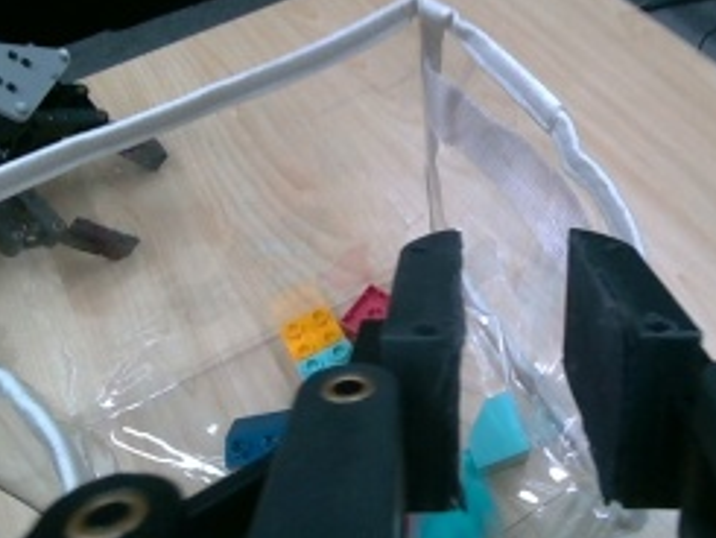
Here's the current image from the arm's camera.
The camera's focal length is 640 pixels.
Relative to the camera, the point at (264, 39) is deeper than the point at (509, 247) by 155 mm.
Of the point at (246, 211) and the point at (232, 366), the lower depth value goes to the point at (232, 366).
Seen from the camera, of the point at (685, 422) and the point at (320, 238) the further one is the point at (320, 238).
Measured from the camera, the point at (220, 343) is 410 mm away.
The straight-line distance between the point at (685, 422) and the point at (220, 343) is 360 mm.
